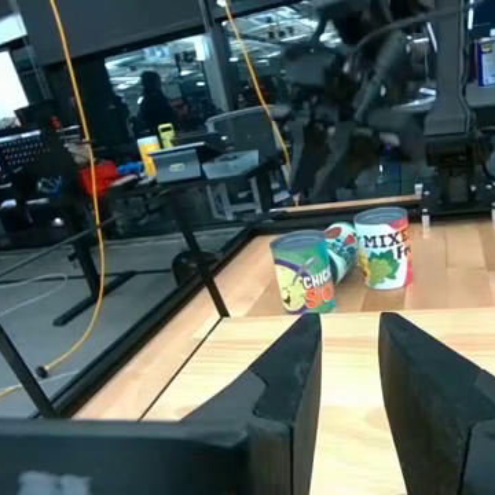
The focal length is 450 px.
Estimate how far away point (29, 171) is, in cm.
224.4
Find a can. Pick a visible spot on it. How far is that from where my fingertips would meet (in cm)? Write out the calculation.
Where the fingertips would meet: pixel (348, 330), depth ≈ 11.0 cm
Can: pixel (300, 256), depth ≈ 48.8 cm
Forward = object depth − fingertip depth = 48.8 − 11.0 = 37.8 cm
Right of the fingertips ≈ -1.7 cm
Down from the fingertips ≈ -1.5 cm
Straight-line distance = √(forward² + right² + down²) = √(37.8² + (-1.7)² + (-1.5)²) = 37.9 cm
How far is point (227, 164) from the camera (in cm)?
210.3
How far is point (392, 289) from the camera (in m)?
0.532
